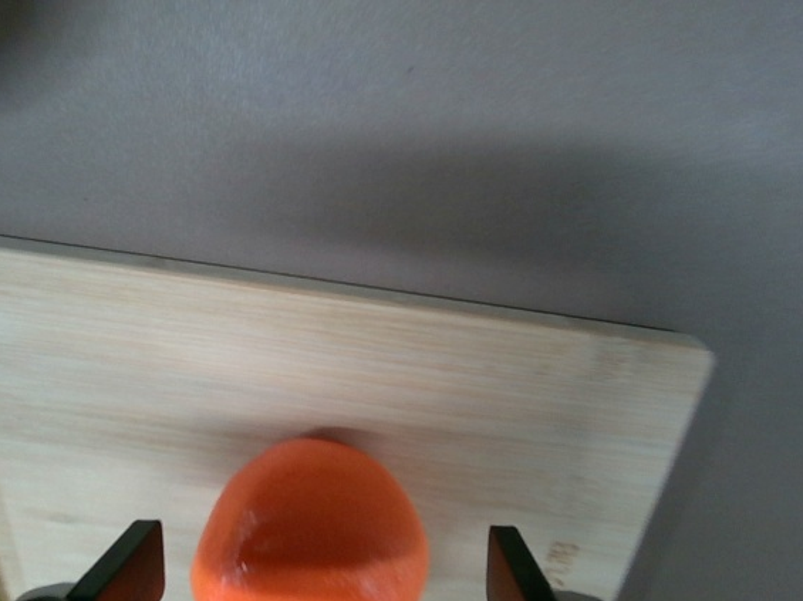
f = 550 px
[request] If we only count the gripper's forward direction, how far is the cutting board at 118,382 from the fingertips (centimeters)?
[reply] 3.2 cm
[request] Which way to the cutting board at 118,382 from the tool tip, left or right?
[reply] Left
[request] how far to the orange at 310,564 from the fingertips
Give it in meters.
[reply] 0.014 m
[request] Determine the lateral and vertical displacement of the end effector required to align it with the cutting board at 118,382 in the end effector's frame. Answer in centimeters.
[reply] Left by 7.5 cm / up by 4.7 cm
